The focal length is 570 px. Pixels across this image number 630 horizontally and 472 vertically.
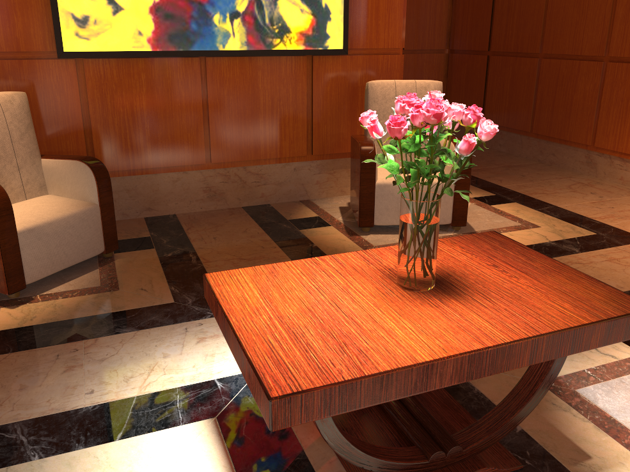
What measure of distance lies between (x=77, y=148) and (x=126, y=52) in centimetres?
73

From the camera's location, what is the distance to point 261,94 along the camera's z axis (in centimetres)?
412

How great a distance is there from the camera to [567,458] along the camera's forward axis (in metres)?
1.82

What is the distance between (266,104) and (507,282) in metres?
2.79

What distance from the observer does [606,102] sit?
5023 millimetres

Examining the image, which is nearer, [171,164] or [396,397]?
[396,397]

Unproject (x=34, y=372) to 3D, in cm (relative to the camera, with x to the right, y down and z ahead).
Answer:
(-111, 54, 226)

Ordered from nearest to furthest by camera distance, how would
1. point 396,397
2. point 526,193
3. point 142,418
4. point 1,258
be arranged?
1. point 396,397
2. point 142,418
3. point 1,258
4. point 526,193

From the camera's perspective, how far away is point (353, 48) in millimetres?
4269

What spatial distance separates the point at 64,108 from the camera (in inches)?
144

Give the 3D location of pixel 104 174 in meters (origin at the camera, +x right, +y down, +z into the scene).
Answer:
(-1.21, -0.36, 3.24)

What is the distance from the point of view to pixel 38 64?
11.6ft

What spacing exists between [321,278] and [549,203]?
10.7 ft

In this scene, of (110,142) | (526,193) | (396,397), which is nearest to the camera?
(396,397)

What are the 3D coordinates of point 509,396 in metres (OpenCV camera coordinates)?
(0.62, 0.51, 1.82)

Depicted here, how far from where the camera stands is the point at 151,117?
3887 mm

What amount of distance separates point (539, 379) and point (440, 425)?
34 centimetres

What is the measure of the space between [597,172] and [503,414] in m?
4.20

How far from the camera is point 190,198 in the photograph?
166 inches

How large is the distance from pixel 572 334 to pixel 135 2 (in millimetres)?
3253

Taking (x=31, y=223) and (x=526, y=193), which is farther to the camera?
(x=526, y=193)

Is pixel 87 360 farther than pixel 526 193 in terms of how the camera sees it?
No

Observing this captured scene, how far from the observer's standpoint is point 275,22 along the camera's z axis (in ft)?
12.9
